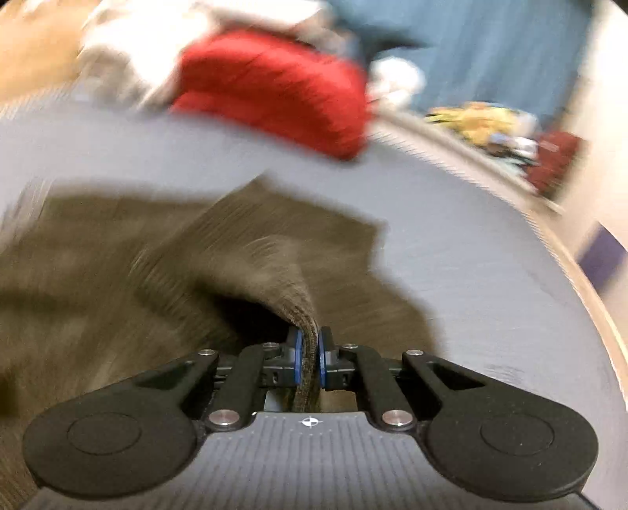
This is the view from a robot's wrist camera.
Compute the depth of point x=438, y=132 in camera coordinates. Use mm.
1065 mm from the camera.
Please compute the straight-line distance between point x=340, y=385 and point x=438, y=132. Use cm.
They're about 125.8 cm apart.
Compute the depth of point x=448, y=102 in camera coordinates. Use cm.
The depth is 142.4 cm.
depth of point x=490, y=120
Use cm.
About 108.3 cm from the camera.
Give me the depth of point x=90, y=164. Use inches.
16.3 in or so.
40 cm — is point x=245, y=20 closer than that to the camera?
no
